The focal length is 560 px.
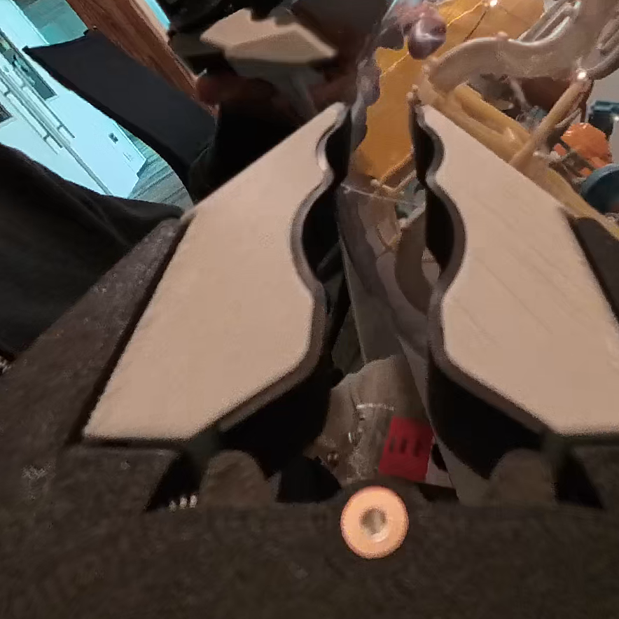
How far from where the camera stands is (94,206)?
40.8cm

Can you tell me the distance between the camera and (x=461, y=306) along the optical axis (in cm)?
8.0

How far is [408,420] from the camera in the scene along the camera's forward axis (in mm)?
313

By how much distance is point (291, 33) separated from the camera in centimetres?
21.0

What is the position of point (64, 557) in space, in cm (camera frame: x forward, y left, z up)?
(6.3, 2.1, -2.1)

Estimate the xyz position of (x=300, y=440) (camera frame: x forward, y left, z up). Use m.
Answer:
(0.080, 0.000, -0.015)

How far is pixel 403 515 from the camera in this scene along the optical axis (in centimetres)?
5.9

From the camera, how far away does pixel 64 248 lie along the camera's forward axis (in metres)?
0.361

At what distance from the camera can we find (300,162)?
10.8 cm

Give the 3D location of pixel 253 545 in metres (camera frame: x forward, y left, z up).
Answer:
(0.059, 0.004, -0.020)

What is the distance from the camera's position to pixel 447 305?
0.264 ft

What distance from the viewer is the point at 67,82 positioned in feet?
3.919
